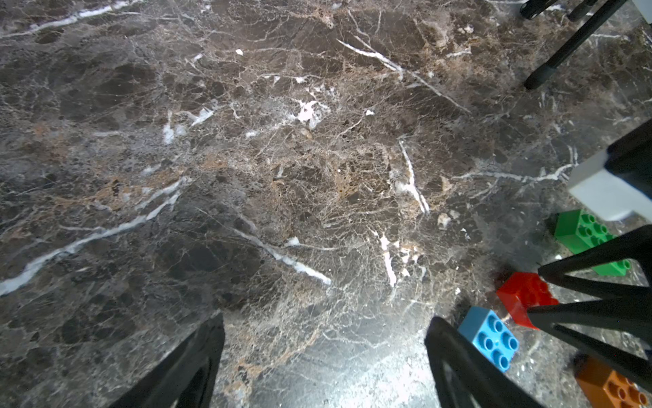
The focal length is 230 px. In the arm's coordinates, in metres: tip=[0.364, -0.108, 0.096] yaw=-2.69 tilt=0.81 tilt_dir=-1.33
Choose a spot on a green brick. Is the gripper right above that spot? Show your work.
Green brick: at (580, 233)
Spot straight below the gripper: (297, 306)
Gap right in the image ~ 0.281 m
Gap up in the image ~ 0.058 m
Image right, in the arm's axes = (cos(yaw), sin(yaw)) = (cos(-2.69), sin(-2.69)) = (-0.900, -0.436)
Image up, in the arm's axes = (-sin(yaw), cos(yaw)) = (0.436, -0.900)
Move = gap right * image right + gap up * image up = 0.281 * (-0.900, -0.436) + 0.058 * (0.436, -0.900) = (-0.228, -0.175) m
Target = tip + move = (0.364, -0.108) + (-0.228, -0.175) = (0.136, -0.283) m
Length of the move = sqrt((-0.228)**2 + (-0.175)**2) = 0.287 m
Lined up (within 0.02 m)? 0.287 >= 0.02, so no
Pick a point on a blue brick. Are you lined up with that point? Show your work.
Blue brick: at (483, 329)
Spot straight below the gripper: (297, 306)
Gap right in the image ~ 0.144 m
Gap up in the image ~ -0.017 m
Image right, in the arm's axes = (cos(yaw), sin(yaw)) = (cos(-2.69), sin(-2.69)) = (-0.900, -0.436)
Image up, in the arm's axes = (-sin(yaw), cos(yaw)) = (0.436, -0.900)
Move = gap right * image right + gap up * image up = 0.144 * (-0.900, -0.436) + (-0.017) * (0.436, -0.900) = (-0.137, -0.047) m
Target = tip + move = (0.364, -0.108) + (-0.137, -0.047) = (0.227, -0.155) m
Length of the move = sqrt((-0.137)**2 + (-0.047)**2) = 0.145 m
Lined up (within 0.02 m)? 0.145 >= 0.02, so no
